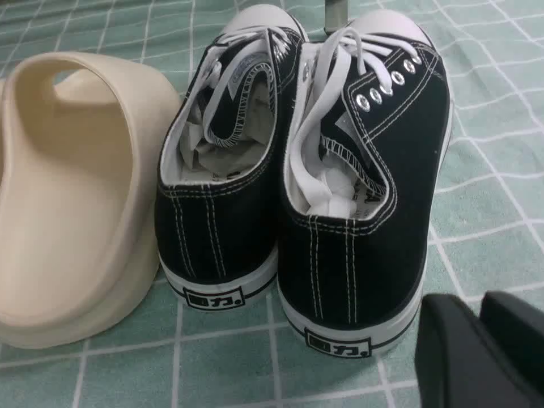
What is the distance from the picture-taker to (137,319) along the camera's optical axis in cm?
27.3

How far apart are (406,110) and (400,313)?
0.084 m

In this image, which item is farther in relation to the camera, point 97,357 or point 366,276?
point 97,357

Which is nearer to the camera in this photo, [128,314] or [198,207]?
[198,207]

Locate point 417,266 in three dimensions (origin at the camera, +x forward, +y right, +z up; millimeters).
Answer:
(206, 58, -25)

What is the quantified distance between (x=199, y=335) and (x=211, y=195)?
0.306 feet

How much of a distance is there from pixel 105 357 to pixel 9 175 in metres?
0.123

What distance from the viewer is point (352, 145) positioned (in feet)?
0.697

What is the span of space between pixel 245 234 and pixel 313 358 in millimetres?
73

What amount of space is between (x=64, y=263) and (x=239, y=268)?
11.7 cm

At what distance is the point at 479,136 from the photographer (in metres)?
0.350

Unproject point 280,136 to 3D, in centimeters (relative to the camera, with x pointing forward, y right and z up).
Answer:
(22.5, 0.4, 3.0)

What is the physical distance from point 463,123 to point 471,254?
118 mm

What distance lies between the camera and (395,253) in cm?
19.3

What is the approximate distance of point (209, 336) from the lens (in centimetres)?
26.1

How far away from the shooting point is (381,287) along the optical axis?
0.198 m

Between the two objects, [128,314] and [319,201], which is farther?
[128,314]

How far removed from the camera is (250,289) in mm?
240

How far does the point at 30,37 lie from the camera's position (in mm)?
557

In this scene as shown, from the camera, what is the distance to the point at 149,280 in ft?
0.931

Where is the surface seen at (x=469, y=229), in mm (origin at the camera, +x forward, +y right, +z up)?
(293, 110, -14)
